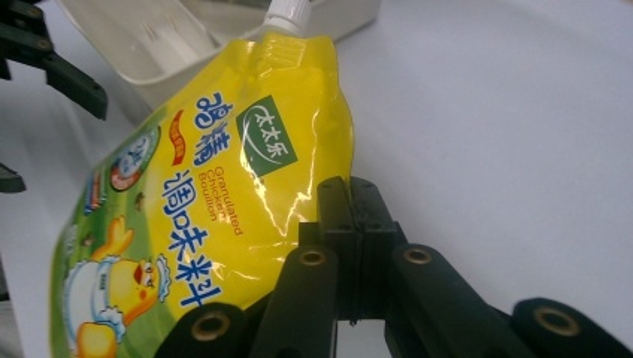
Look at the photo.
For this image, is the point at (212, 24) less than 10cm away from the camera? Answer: No.
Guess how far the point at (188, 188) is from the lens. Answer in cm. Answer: 12.0cm.
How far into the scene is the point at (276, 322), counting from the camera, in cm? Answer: Somewhere near 5.2cm.
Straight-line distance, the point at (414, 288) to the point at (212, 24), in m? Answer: Somewhere around 0.301m.
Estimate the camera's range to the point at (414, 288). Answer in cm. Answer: The depth is 6.0cm.
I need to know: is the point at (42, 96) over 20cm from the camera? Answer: Yes.
